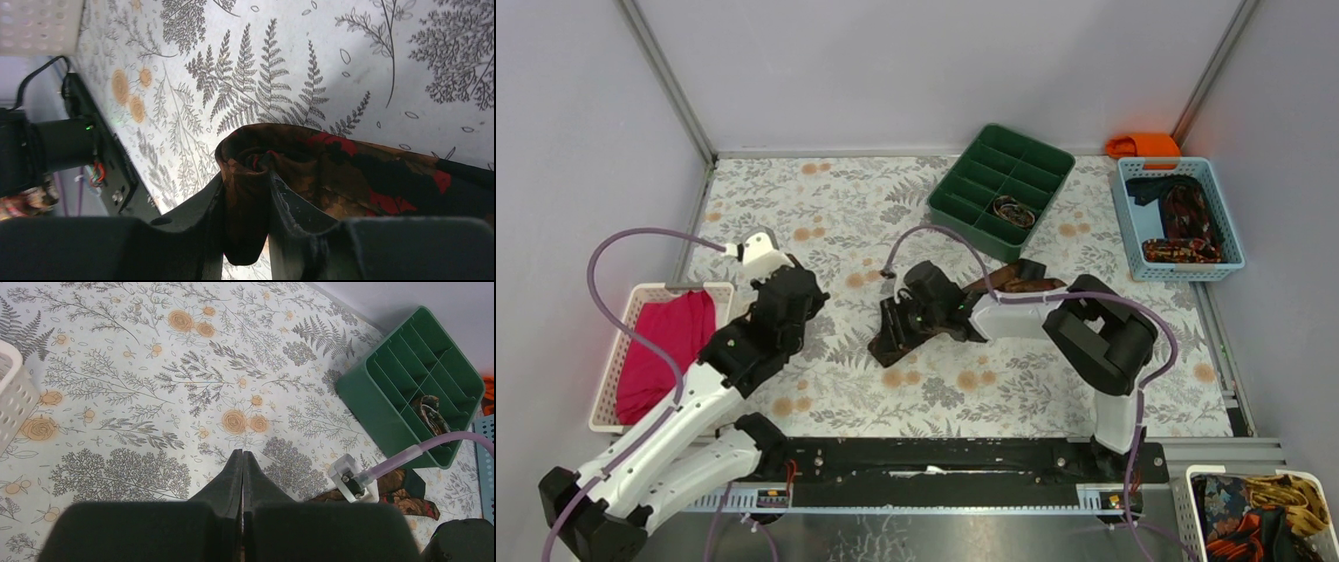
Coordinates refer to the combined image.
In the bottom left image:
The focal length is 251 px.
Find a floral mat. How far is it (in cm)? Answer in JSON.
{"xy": [146, 398], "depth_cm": 34.0}
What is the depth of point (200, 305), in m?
0.416
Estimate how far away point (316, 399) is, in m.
0.457
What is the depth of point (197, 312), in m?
0.410
